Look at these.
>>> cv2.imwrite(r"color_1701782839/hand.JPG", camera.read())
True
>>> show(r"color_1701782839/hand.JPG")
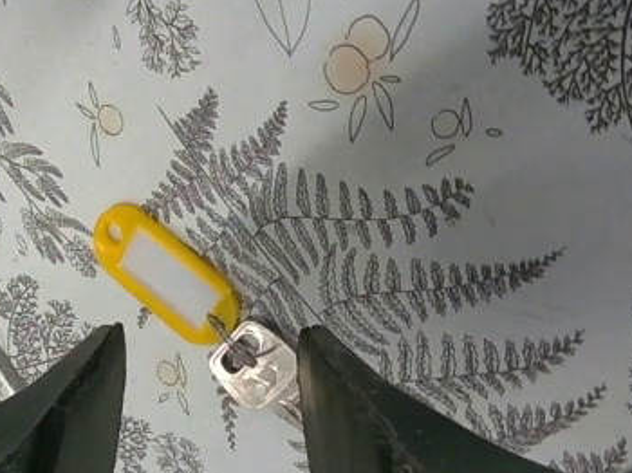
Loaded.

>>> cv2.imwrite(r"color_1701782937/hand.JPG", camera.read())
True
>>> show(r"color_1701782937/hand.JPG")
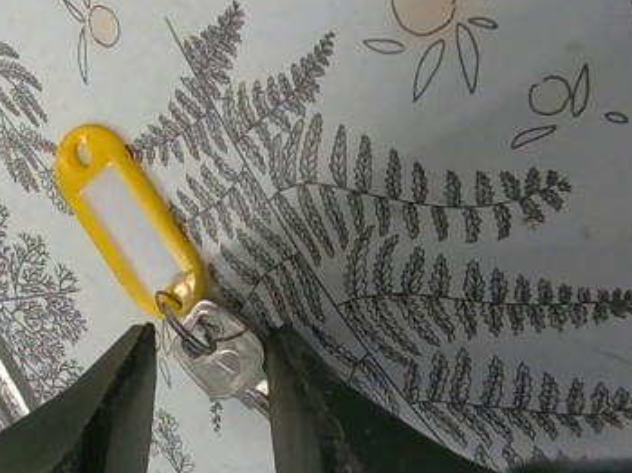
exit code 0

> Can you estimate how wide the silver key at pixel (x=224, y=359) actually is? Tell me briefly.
Around 0.023 m, I'd say.
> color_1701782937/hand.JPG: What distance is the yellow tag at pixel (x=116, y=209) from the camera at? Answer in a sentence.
That's 0.161 m.
